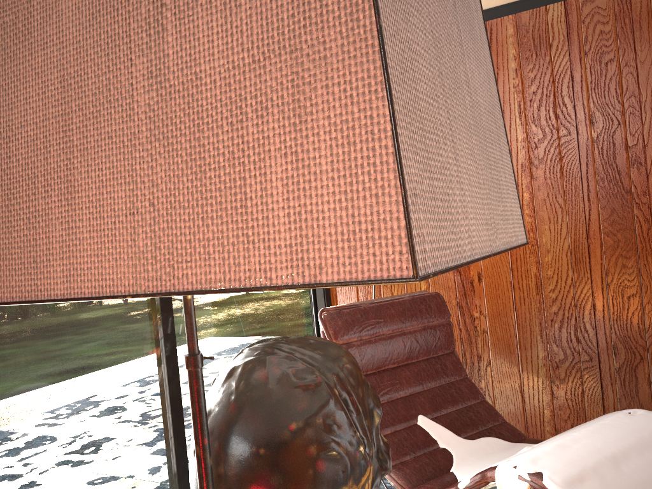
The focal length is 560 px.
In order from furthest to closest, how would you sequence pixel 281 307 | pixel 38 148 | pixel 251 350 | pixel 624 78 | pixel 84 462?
pixel 281 307, pixel 624 78, pixel 84 462, pixel 251 350, pixel 38 148

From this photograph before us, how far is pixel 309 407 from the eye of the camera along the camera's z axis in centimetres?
36

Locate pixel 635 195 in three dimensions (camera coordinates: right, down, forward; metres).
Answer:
(1.18, -0.19, 2.15)

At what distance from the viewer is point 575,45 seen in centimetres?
222

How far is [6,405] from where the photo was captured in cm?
132

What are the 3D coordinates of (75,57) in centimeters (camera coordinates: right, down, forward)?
(-15, -11, 33)

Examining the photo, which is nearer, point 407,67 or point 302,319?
point 407,67

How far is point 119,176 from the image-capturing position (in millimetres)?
314

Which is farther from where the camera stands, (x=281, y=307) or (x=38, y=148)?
(x=281, y=307)

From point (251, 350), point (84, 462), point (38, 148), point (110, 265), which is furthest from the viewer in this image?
point (84, 462)

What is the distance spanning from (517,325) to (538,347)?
12 centimetres

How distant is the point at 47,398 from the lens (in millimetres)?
1414

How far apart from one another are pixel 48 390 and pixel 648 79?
225cm

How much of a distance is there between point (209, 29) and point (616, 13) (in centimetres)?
233

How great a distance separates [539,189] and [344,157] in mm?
2240

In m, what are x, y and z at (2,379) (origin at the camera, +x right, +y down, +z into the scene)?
(-0.75, 0.32, 1.32)

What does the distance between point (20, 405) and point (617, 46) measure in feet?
7.58

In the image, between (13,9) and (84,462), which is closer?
(13,9)

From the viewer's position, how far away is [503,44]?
2344 mm

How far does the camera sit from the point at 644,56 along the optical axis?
6.94 feet

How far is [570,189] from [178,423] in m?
1.71

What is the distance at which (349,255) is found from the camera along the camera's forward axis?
9.7 inches

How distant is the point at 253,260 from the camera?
0.88ft
